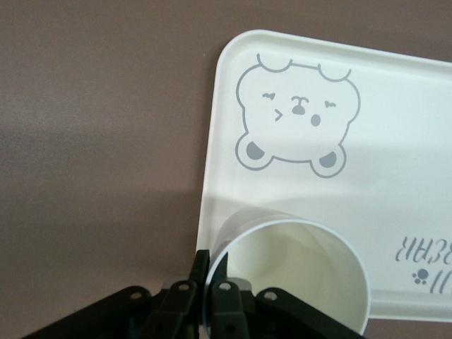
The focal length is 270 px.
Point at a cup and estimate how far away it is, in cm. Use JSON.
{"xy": [275, 248], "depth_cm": 21.0}
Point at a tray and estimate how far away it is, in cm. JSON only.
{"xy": [330, 134], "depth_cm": 22.5}
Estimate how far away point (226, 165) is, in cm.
21.8
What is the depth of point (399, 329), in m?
0.256
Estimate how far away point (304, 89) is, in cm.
21.9
